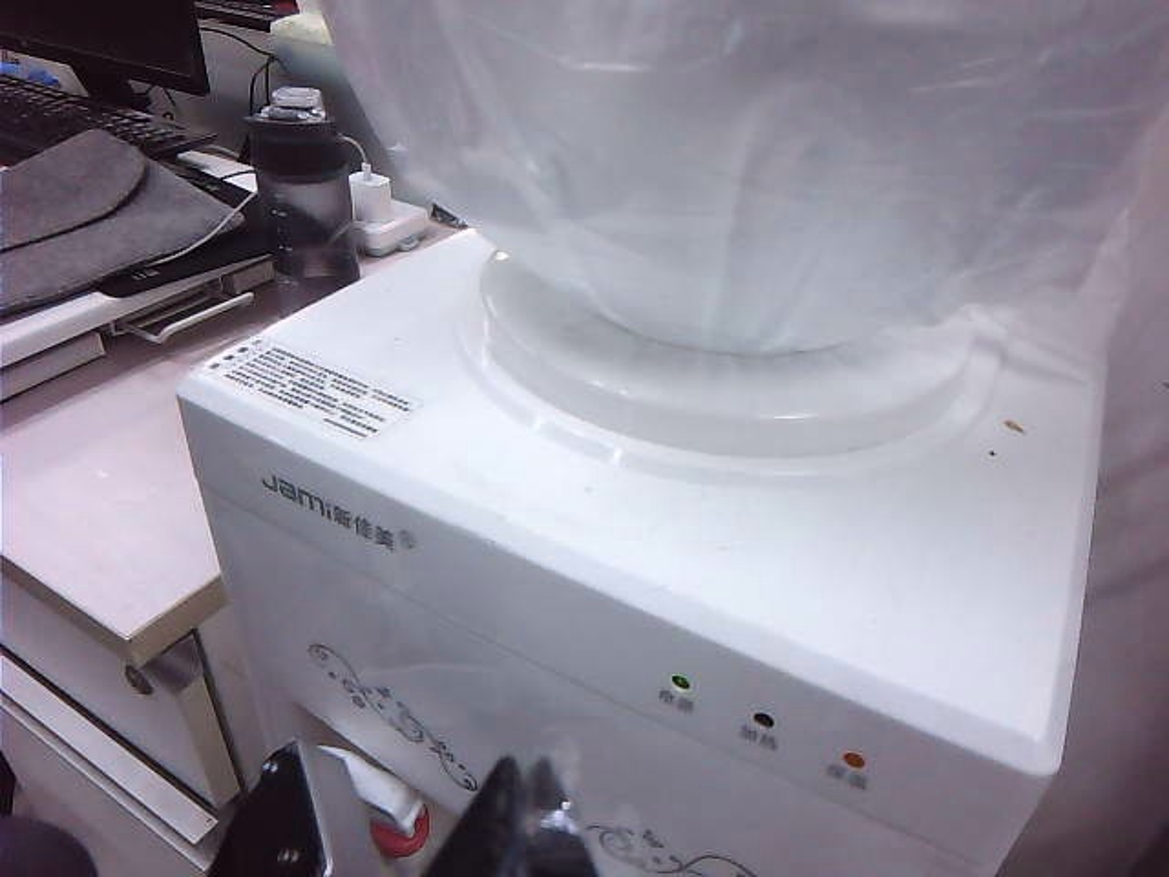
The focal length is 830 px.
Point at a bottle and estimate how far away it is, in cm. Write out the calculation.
Location: (298, 150)
Edges: (261, 205), (347, 189)
Size in pixels = sqrt((347 - 261)^2 + (205 - 189)^2) = 87 px
Physical size: about 6.9 cm
Depth = focal length * physical size / size in pixels = 830 * 6.9 / 87 = 65.8 cm
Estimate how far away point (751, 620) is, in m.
0.220
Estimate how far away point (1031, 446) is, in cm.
28.8
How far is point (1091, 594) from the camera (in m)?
0.467
